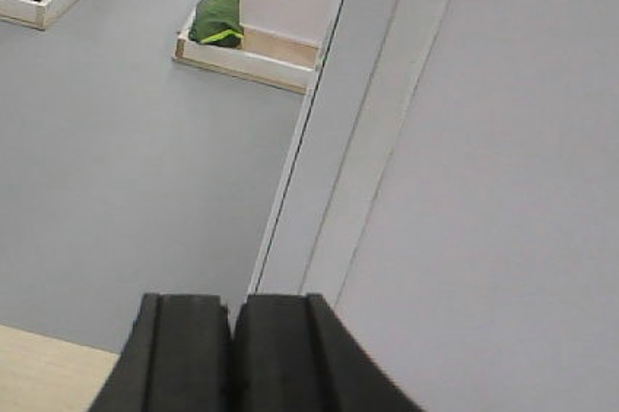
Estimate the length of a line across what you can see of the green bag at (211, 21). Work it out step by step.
Actual span ≈ 17.7 cm
Edge pixels: (193, 21), (238, 21)
Span in the image = 238 - 193 = 45 px
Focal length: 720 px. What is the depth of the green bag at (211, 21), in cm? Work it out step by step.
Distance = focal length · actual span / span in the image = 720 · 17.7 / 45 = 283.2 cm
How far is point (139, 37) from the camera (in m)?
2.879
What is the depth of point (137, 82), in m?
2.505
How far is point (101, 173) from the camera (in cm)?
196.0
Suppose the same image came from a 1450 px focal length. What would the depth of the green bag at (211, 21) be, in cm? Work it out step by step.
Distance = focal length · actual span / span in the image = 1450 · 17.7 / 45 = 570.3 cm
